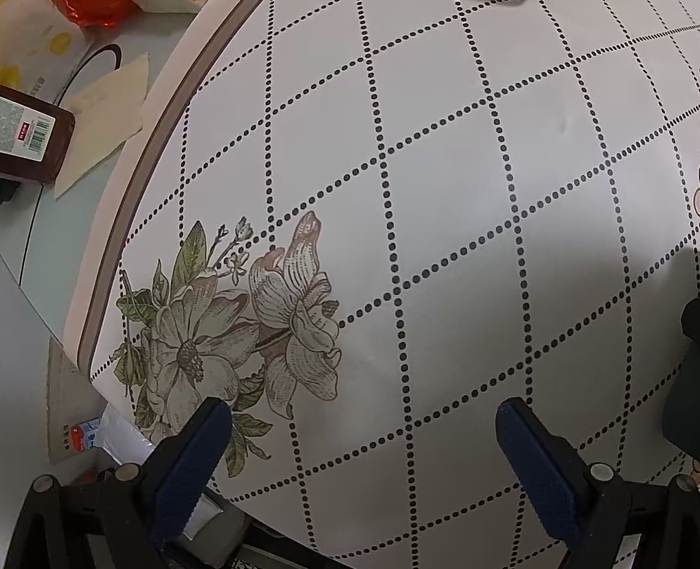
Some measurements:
Input: Point to the patterned worktop, then give the depth in millimeters. Write null for anything that's not in the picture.
Output: x=471, y=201, 143 millimetres
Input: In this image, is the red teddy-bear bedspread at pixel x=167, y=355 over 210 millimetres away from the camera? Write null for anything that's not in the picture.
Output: null
Input: Estimate how far from the lens the point at x=446, y=284 is.
Output: 145 millimetres
Input: Find the distance between the point at x=92, y=237 and the camera.
Output: 195 millimetres
